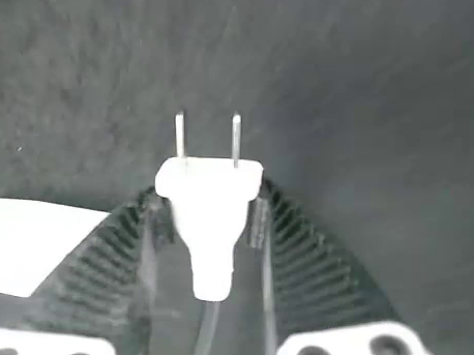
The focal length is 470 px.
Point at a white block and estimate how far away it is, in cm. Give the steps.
Location: (15, 242)
Edges: (17, 296), (33, 201)
Size in the image = sqrt((33 - 17)**2 + (296 - 201)**2) = 96 px
Actual size ~ 3.4 cm
Distance from the camera = focal length * actual size / size in the image = 470 * 3.4 / 96 = 16.6 cm
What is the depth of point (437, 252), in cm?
17.1
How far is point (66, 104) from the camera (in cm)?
15.6
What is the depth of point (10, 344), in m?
0.075
